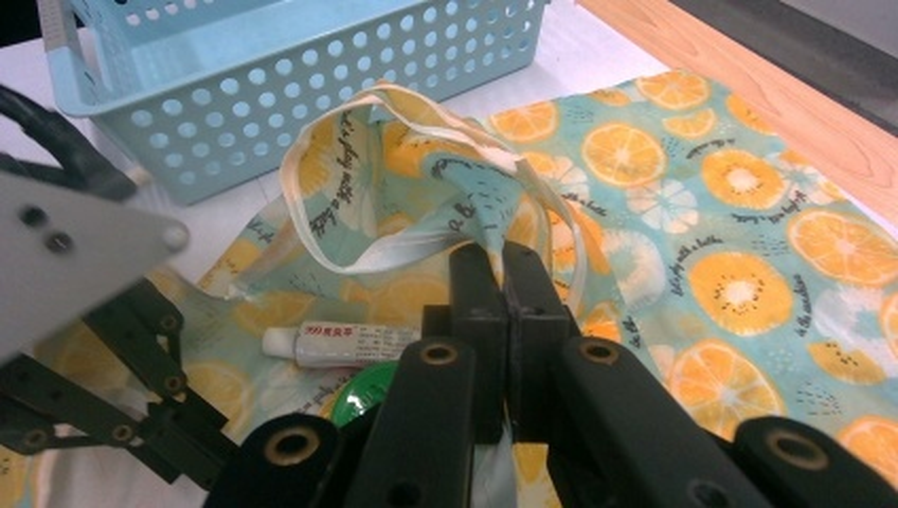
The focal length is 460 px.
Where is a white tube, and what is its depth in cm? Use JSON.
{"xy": [339, 343], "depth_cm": 21.1}
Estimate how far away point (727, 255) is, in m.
0.246
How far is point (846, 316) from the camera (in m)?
0.222
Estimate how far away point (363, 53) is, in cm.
26.4
